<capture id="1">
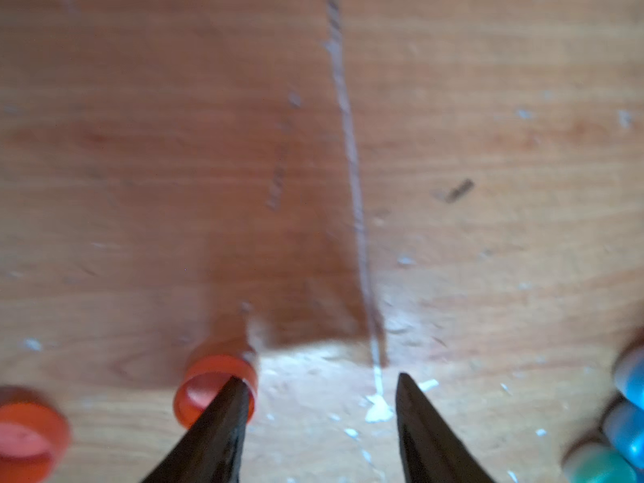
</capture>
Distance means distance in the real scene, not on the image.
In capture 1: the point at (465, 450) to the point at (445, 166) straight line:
7cm
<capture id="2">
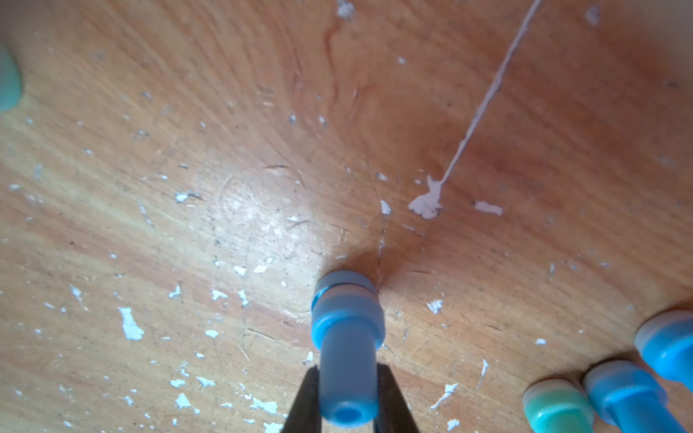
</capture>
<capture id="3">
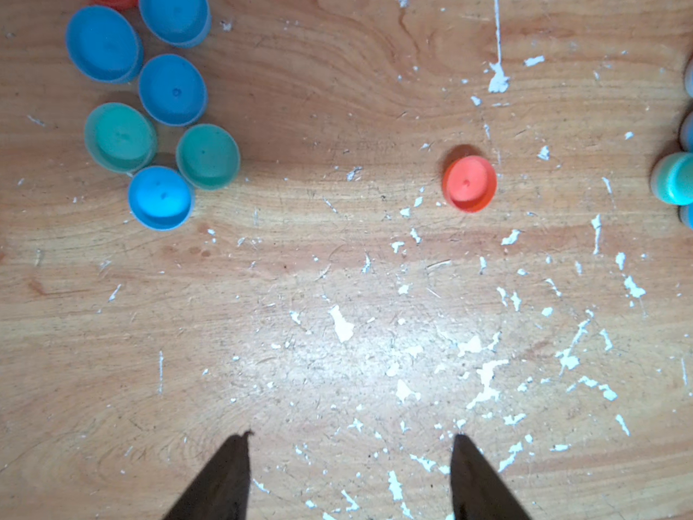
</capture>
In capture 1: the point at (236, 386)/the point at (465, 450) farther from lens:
the point at (236, 386)
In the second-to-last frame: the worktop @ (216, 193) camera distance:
10cm
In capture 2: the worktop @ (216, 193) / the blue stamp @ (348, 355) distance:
7cm
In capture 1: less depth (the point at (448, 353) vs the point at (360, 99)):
the point at (360, 99)
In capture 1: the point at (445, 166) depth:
8cm
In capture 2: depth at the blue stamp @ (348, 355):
8cm
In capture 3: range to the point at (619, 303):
22cm
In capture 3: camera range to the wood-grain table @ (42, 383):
18cm
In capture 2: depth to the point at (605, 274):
10cm
